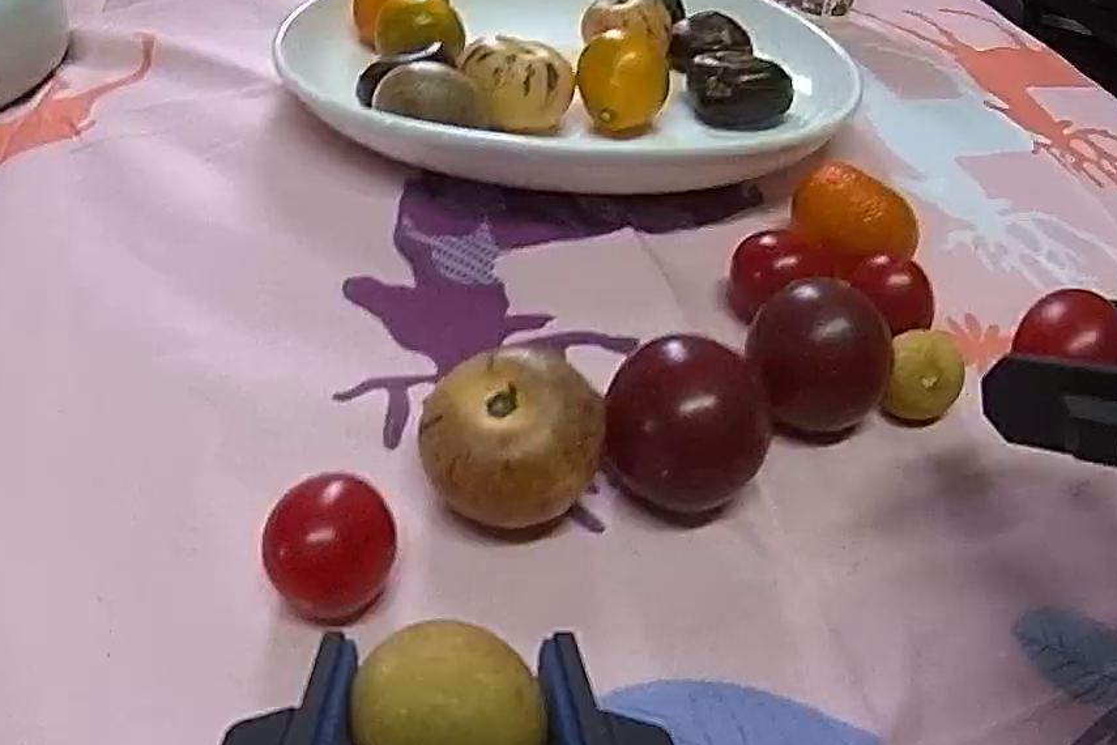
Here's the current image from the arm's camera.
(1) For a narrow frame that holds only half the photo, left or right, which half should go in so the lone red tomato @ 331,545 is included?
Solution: left
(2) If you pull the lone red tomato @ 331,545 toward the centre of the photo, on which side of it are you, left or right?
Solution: right
